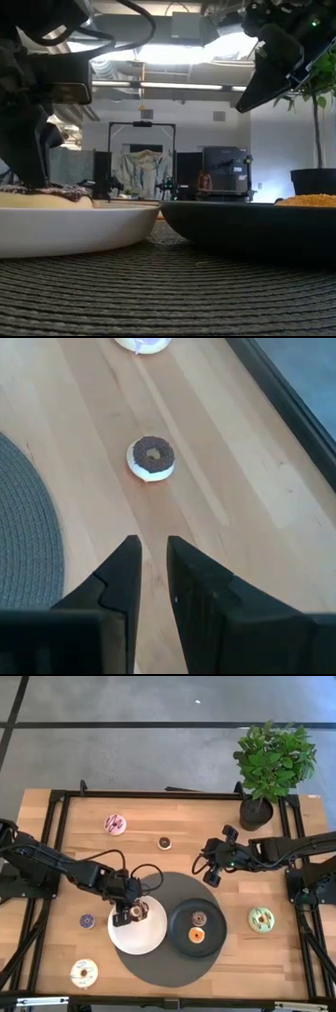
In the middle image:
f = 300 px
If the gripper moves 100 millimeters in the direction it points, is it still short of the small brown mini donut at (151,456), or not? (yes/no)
Yes.
